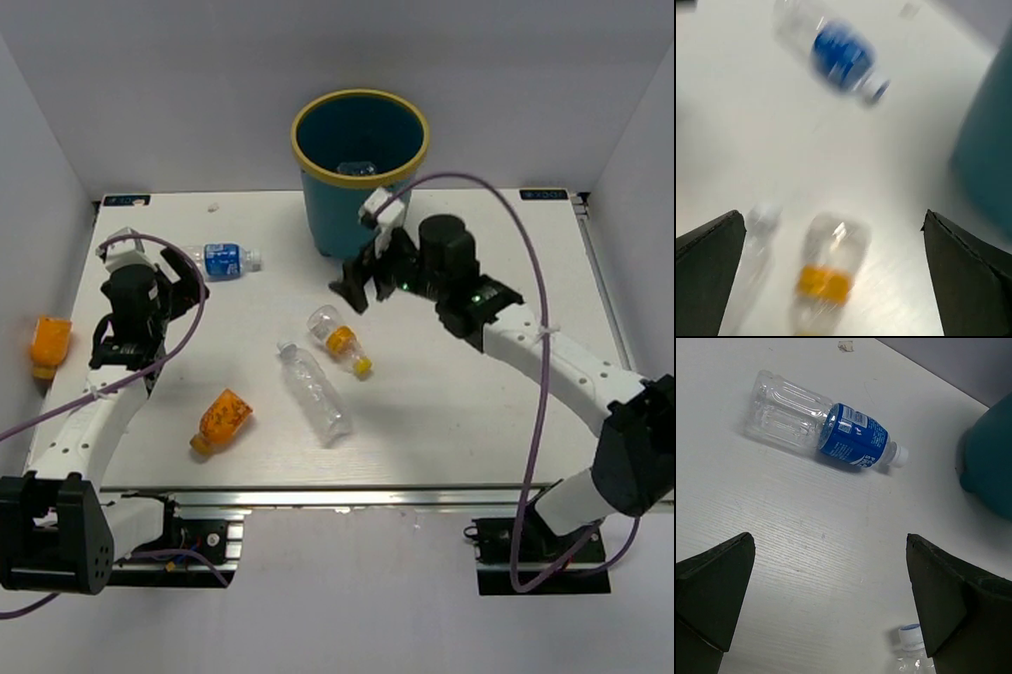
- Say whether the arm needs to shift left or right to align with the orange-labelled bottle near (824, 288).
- Left.
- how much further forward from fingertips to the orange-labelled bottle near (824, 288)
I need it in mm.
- 47 millimetres.
